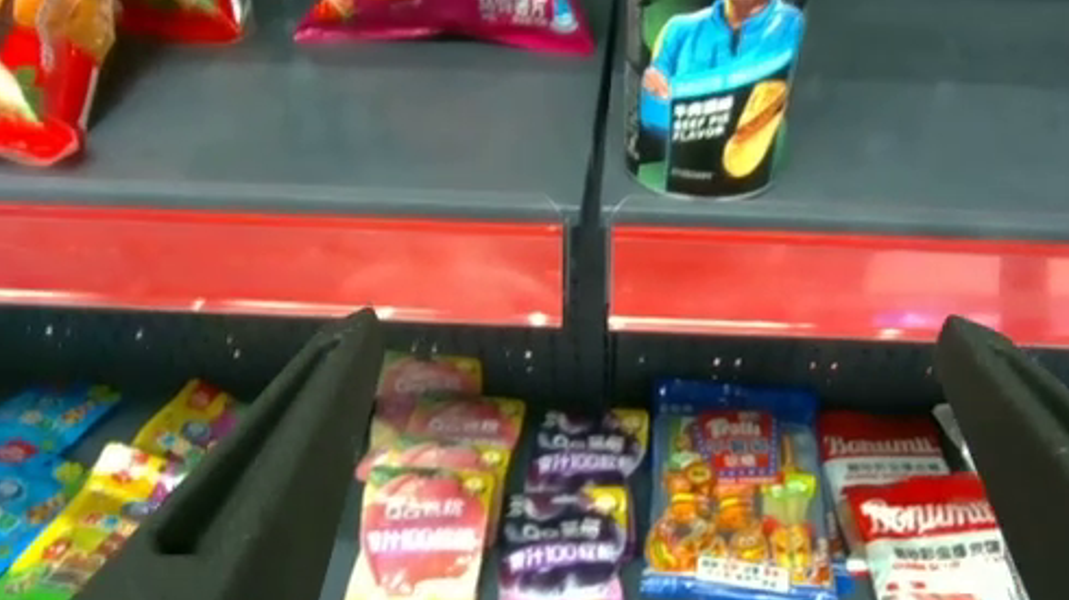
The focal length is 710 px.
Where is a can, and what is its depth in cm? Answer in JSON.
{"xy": [714, 16], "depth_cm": 23.2}
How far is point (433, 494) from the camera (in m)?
0.620
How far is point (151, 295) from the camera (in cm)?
28.7
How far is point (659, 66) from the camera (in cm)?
25.2
